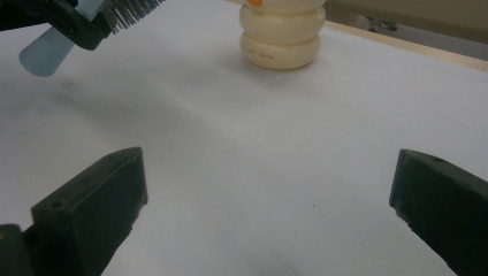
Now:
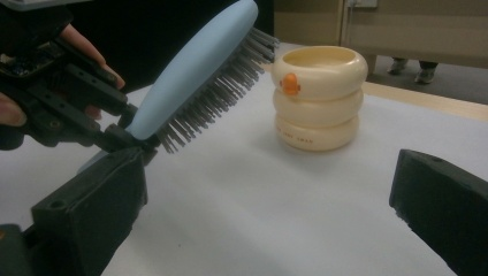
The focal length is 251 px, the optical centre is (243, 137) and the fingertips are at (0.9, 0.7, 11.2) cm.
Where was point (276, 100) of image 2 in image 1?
[243, 17]
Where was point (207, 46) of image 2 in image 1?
out of view
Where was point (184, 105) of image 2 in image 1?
out of view
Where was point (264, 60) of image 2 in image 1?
out of view
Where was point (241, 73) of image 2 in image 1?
out of view
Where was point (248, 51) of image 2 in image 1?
out of view
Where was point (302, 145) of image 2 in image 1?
[263, 62]
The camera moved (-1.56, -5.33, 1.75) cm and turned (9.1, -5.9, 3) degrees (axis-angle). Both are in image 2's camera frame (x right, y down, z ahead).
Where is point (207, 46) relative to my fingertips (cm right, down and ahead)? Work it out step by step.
Match in image 1: out of view, so can't triangulate
Estimated depth: about 14.4 cm
Right of the camera = (x - centre x) * depth / focal length = (207 - 243) * 14.4 / 251 = -2.1 cm
Down from the camera = (y - centre y) * depth / focal length = (46 - 137) * 14.4 / 251 = -5.2 cm
Offset = (right, down, depth) - fingertips = (-2.1, -5.2, 14.4) - (0.9, 0.7, 11.2) = (-3.0, -5.9, 3.2) cm
Between the fingers? no
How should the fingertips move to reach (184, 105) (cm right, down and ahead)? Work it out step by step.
Match in image 1: out of view, so can't triangulate
Estimated depth: about 16.0 cm
Right of the camera = (x - centre x) * depth / focal length = (184 - 243) * 16.0 / 251 = -3.8 cm
Down from the camera = (y - centre y) * depth / focal length = (105 - 137) * 16.0 / 251 = -2.0 cm
Offset = (right, down, depth) - fingertips = (-3.8, -2.0, 16.0) - (0.9, 0.7, 11.2) = (-4.7, -2.7, 4.8) cm
Between the fingers? no
